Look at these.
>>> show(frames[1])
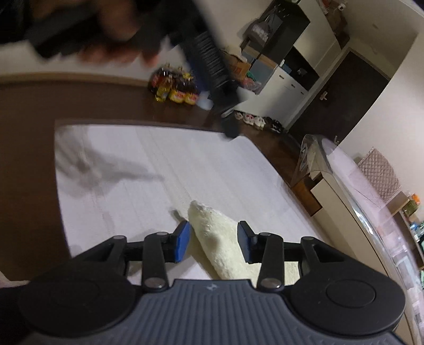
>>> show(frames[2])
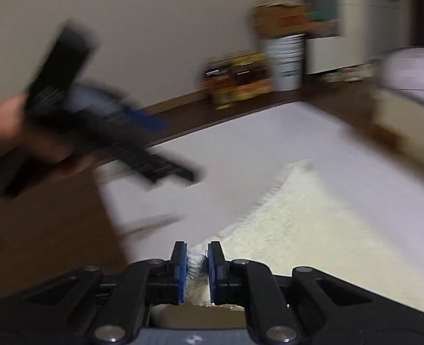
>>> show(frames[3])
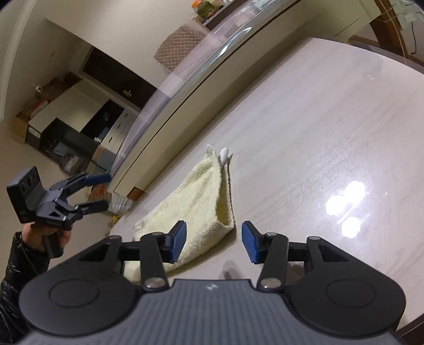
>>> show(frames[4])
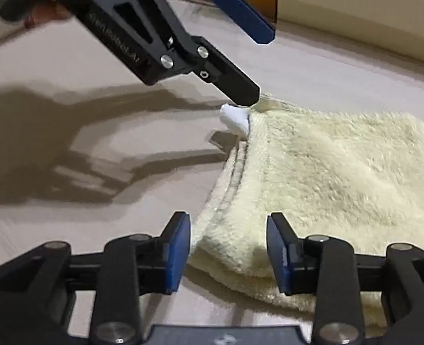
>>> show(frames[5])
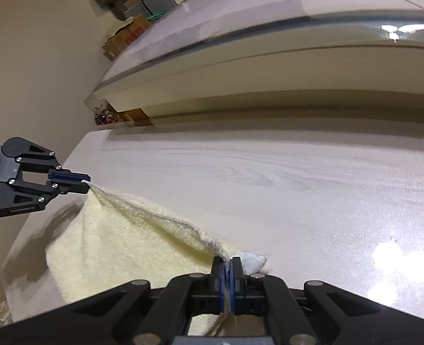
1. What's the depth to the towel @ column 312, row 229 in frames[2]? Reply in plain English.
0.30 meters.
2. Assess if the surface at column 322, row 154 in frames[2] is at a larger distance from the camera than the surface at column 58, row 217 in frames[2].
no
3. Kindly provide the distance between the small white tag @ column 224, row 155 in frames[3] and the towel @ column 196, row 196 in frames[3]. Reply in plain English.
0.08 meters or so.
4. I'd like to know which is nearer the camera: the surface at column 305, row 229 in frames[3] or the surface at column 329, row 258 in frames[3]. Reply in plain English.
The nearer one is the surface at column 329, row 258 in frames[3].
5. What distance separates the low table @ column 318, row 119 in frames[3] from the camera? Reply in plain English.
Somewhere near 0.20 meters.
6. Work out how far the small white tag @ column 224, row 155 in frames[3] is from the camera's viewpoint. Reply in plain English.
The small white tag @ column 224, row 155 in frames[3] sits about 0.30 meters away.
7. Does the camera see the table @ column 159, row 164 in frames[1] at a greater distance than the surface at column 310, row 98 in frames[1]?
no
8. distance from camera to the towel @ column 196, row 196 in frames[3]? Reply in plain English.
0.30 meters from the camera.
